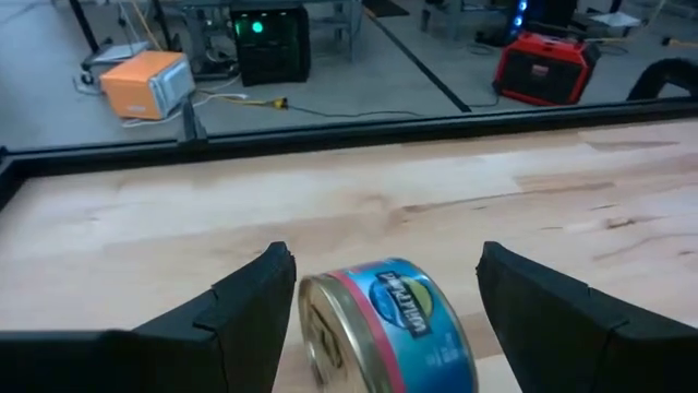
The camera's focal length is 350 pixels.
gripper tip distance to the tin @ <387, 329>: 0.03 metres
